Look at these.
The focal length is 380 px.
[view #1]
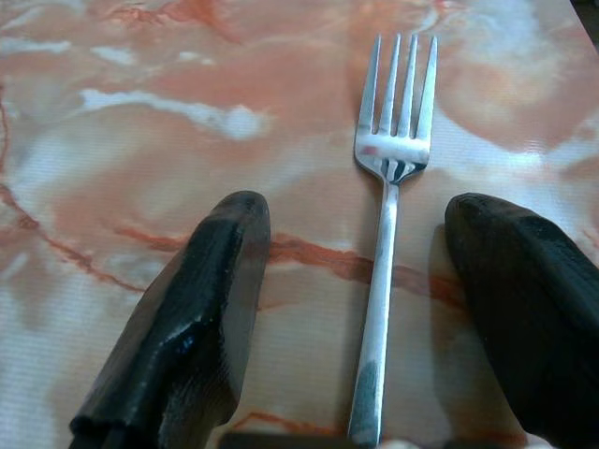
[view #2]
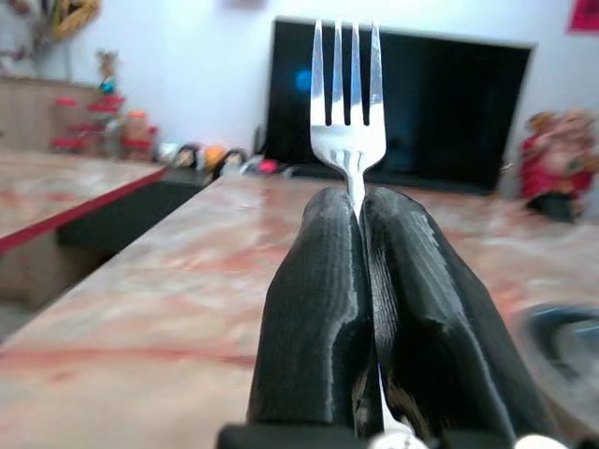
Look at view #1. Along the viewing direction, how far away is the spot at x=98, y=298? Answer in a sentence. The spot at x=98, y=298 appears at a camera distance of 10.0 cm.
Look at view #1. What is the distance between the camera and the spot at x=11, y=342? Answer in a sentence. From the look of it, the spot at x=11, y=342 is 9.4 cm from the camera.
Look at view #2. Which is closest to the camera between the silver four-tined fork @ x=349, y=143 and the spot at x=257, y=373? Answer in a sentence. When the silver four-tined fork @ x=349, y=143 and the spot at x=257, y=373 are compared by distance to the camera, the closer is the spot at x=257, y=373.
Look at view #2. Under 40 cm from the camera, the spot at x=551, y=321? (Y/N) Y
